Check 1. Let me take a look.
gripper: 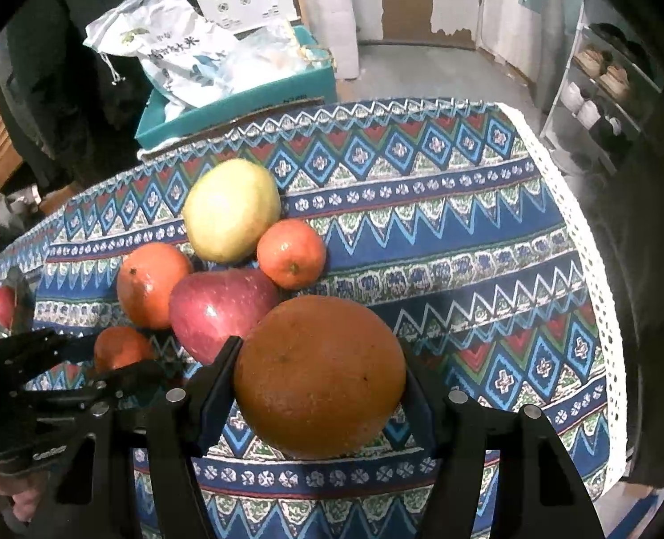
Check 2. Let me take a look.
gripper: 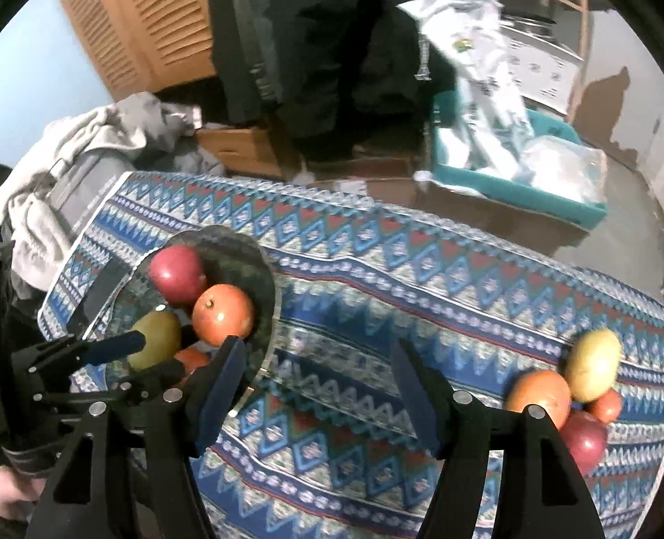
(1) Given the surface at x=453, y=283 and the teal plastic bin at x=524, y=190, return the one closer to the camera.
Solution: surface at x=453, y=283
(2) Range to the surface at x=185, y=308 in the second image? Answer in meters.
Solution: 0.281
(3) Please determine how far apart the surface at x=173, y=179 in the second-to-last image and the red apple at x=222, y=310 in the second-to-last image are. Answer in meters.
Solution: 0.185
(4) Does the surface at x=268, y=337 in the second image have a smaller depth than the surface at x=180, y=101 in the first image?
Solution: Yes.
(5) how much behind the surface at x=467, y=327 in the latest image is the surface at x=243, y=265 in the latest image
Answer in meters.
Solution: 0.045
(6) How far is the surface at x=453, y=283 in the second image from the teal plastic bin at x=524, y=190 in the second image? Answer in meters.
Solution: 0.237
